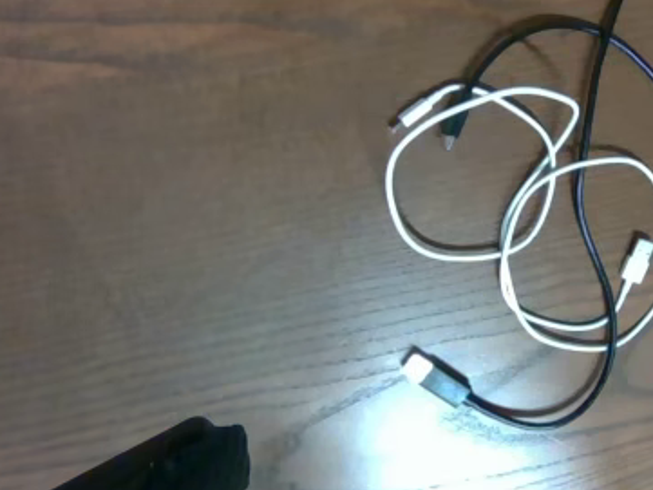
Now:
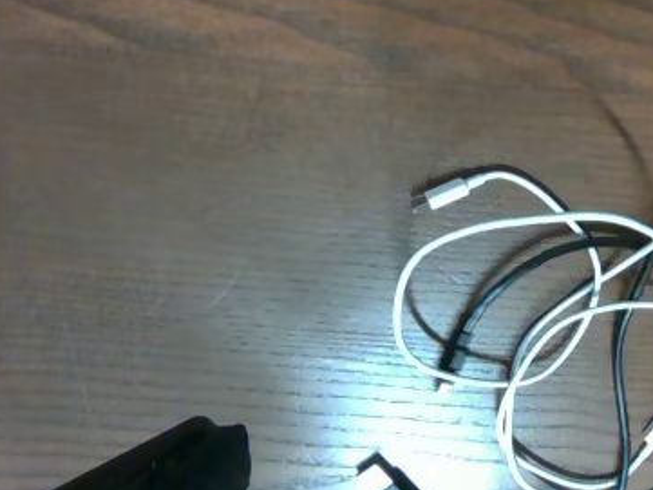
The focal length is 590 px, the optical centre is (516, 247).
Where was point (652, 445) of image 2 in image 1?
[629, 280]
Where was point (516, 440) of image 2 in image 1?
[522, 306]
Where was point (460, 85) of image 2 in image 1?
[393, 35]
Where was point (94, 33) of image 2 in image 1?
[99, 69]
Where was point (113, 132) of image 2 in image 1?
[134, 145]
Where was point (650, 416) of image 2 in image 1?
[621, 259]
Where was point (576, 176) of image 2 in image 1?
[502, 80]
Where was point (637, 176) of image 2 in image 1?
[546, 69]
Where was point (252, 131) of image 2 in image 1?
[243, 114]
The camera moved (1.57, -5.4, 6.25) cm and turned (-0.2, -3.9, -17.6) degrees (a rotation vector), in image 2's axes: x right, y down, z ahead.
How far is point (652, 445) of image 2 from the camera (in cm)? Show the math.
Match in image 1: (629, 280)
Lens distortion: small
Corrected for the turn = (629, 280) rotated by (0.2, 3.9, 17.6) degrees = (655, 318)
Disparity in y = 318 - 445 = -127 px
Pixels from centre = 318 - 247 = 71 px
Depth = (focal length * move down - pixels from centre * move ahead) / disparity = (590 * (-5.4) - 71 * 6.25) / (-127) = (-3186 - 443.75) / (-127) = -3629.75 / (-127) = 28.6 cm
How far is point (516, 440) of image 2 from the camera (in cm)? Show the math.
Match in image 1: (522, 306)
Lens distortion: small
Corrected for the turn = (522, 306) rotated by (0.2, 3.9, 17.6) degrees = (544, 309)
Disparity in y = 309 - 440 = -131 px
Pixels from centre = 309 - 247 = 62 px
Depth = (focal length * move down - pixels from centre * move ahead) / disparity = (590 * (-5.4) - 62 * 6.25) / (-131) = (-3186 - 387.5) / (-131) = -3573.5 / (-131) = 27.3 cm
